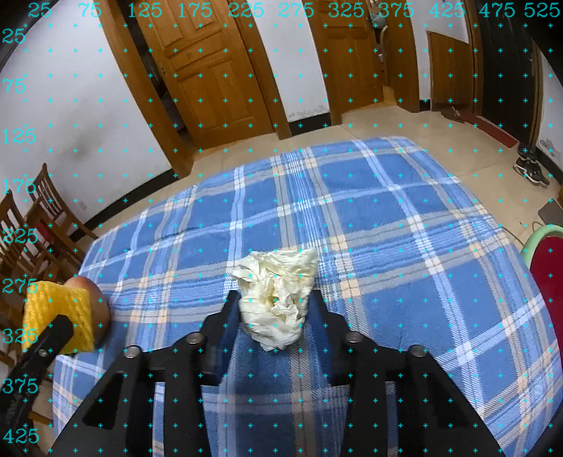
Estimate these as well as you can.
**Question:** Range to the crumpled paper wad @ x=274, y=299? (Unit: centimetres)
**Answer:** 10.9 cm

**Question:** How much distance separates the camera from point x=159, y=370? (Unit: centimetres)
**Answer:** 6.1 cm

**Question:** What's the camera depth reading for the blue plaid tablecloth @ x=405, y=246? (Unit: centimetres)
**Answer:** 13.9 cm

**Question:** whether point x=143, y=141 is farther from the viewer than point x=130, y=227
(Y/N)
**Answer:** Y

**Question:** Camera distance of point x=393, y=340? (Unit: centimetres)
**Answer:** 10.3 cm

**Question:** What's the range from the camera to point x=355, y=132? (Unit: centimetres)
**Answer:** 141.3 cm

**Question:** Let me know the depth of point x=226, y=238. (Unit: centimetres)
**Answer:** 19.2 cm

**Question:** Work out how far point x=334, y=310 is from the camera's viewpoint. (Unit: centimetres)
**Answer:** 12.6 cm

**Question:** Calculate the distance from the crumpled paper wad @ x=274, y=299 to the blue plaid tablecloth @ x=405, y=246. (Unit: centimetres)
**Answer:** 10.2 cm

